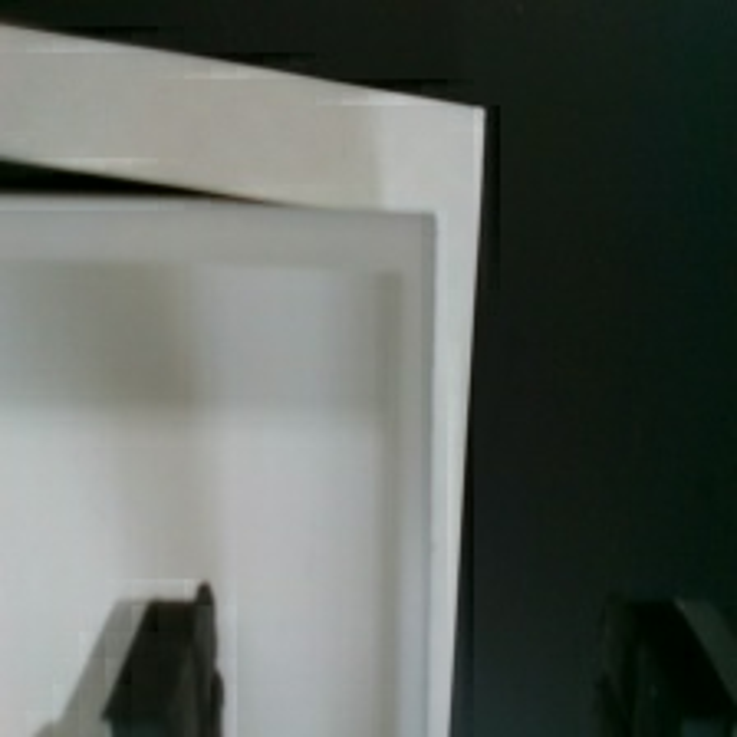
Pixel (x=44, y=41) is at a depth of 14.4 cm.
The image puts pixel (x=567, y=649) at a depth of 19.5 cm.
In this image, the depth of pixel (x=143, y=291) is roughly 17.1 cm.
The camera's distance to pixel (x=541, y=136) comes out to 18.1 cm.
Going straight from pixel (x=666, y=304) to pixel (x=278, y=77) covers 14.2 cm.
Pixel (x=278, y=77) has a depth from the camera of 14.8 cm.
